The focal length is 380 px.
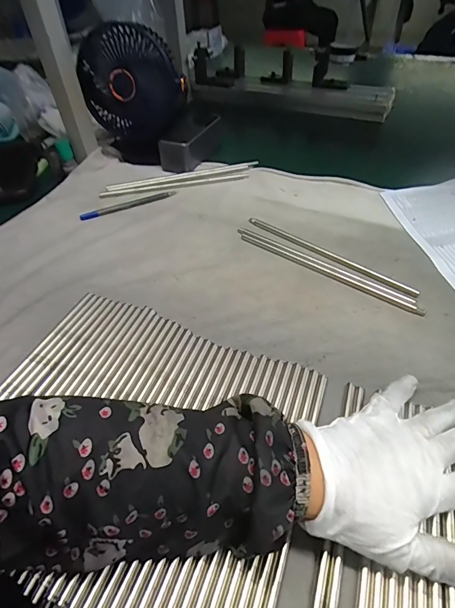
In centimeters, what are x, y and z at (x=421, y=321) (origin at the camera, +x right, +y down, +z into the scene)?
(19.5, 1.8, 38.6)

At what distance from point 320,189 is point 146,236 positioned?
0.866 feet

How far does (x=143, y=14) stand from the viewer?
27.36 inches

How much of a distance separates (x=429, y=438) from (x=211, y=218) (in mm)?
372

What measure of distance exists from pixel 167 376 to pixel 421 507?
21.4 centimetres

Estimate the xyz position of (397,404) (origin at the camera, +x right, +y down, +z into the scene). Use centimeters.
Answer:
(13.2, 7.8, 29.7)

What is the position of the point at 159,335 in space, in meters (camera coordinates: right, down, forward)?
(-0.068, 0.031, 0.382)

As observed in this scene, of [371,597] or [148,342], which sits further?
[148,342]

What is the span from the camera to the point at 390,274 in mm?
441

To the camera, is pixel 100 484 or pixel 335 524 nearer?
pixel 100 484

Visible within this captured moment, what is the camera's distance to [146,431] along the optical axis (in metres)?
0.21

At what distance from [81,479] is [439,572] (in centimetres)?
21.1

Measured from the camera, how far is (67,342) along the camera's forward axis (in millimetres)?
378

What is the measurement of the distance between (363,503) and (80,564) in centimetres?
16.9

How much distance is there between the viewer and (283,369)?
1.129ft

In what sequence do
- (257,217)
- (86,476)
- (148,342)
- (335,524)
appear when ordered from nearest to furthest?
(86,476) < (335,524) < (148,342) < (257,217)

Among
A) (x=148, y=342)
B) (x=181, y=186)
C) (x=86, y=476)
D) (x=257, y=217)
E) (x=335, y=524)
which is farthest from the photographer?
(x=181, y=186)

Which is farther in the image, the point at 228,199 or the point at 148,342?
the point at 228,199

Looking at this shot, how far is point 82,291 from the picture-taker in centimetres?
43.3

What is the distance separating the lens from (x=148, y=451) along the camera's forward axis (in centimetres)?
20.8

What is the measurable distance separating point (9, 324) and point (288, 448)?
1.081ft

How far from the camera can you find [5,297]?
1.428 feet

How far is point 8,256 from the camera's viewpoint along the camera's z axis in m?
0.49
